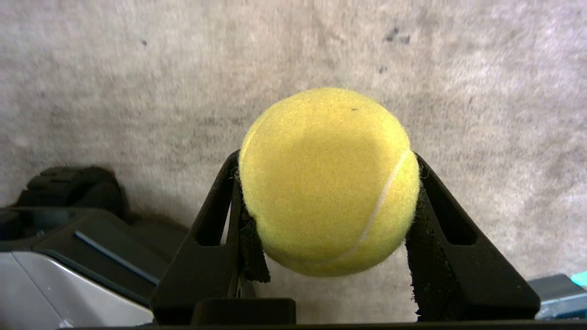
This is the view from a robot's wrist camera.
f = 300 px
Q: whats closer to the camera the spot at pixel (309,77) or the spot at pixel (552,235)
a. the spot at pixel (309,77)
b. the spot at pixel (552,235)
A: a. the spot at pixel (309,77)
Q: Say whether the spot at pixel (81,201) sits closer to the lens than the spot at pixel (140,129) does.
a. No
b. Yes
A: b. Yes
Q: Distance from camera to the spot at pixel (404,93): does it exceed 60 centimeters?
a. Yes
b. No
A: b. No
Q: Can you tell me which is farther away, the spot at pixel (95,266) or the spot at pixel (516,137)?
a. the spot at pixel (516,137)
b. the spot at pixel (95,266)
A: a. the spot at pixel (516,137)
